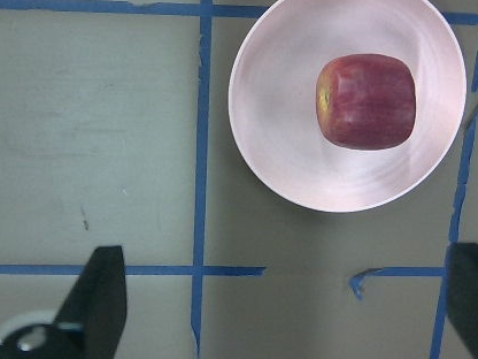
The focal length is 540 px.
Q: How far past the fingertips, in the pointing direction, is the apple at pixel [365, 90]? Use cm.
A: About 24 centimeters along the axis.
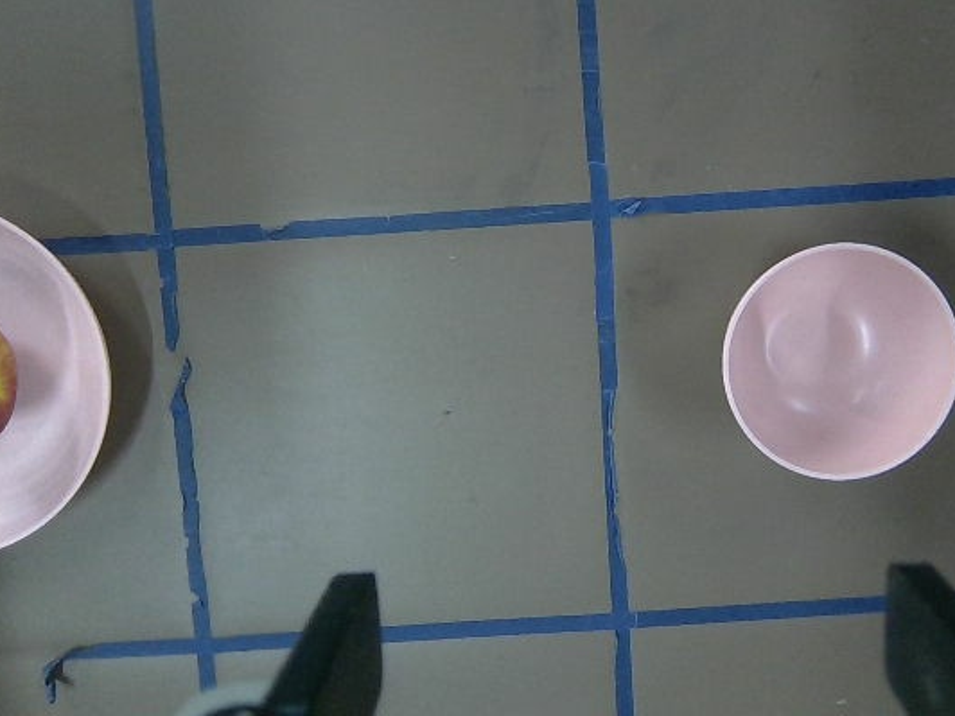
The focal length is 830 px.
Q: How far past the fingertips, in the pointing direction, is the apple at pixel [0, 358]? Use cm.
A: About 28 centimeters along the axis.
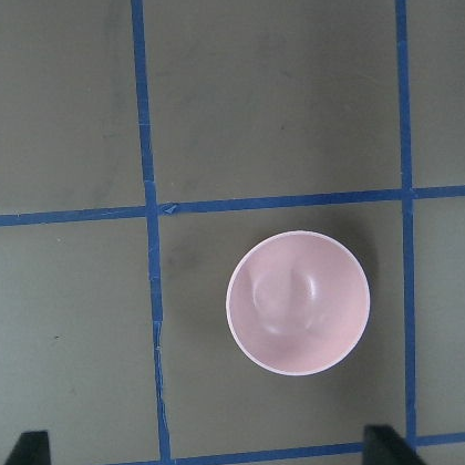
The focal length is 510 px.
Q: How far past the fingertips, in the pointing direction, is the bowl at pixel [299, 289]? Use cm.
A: About 31 centimeters along the axis.
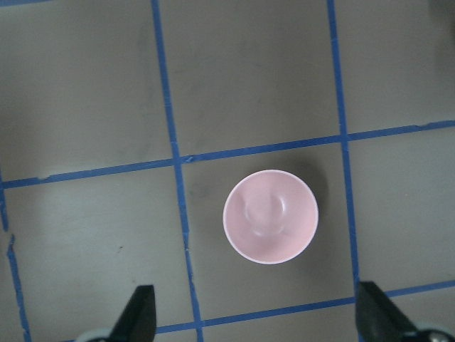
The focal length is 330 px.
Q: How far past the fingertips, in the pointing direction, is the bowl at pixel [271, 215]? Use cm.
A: About 30 centimeters along the axis.
